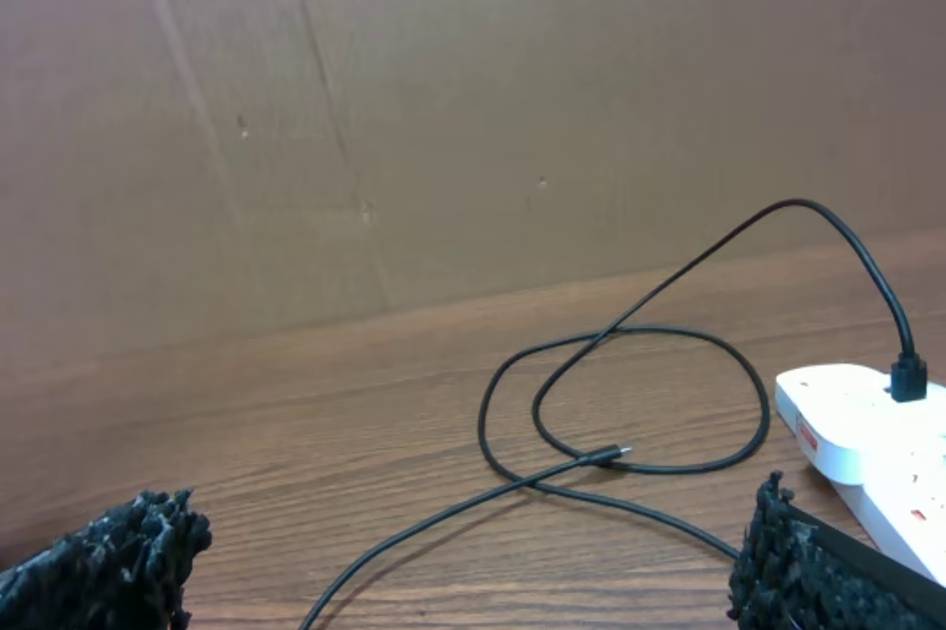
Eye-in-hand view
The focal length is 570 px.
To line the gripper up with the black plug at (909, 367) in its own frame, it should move 209 mm to the right and 65 mm down.
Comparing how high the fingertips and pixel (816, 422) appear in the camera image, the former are lower.
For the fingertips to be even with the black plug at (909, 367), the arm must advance 167 mm.
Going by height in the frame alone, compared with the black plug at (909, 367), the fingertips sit lower.
